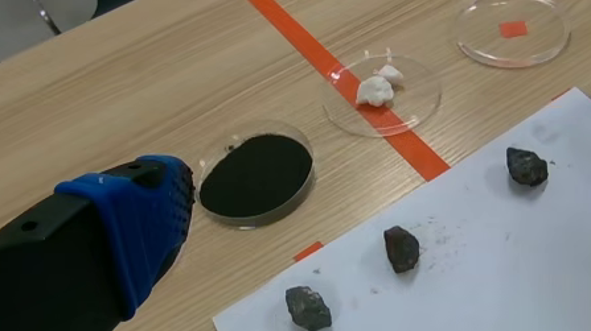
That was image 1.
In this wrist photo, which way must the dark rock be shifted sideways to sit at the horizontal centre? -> left
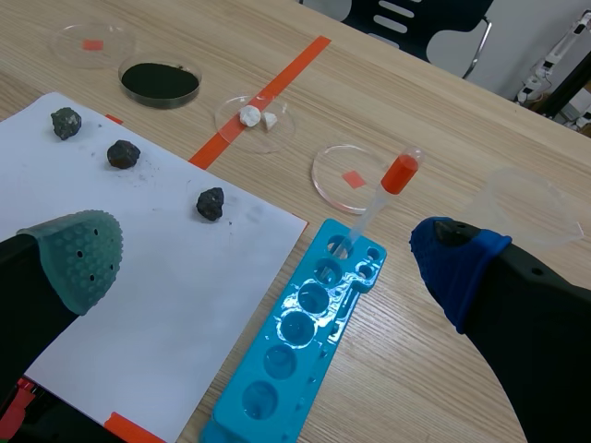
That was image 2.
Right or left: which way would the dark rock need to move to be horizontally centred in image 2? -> right
